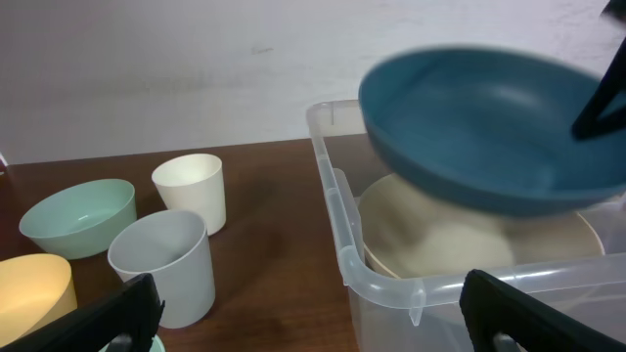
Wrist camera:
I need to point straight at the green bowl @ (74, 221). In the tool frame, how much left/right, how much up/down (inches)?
Shift 12.4 inches left and 6.4 inches down.
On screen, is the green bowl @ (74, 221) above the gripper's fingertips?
Yes.
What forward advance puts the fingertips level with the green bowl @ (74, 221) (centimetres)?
The green bowl @ (74, 221): 27.2 centimetres.
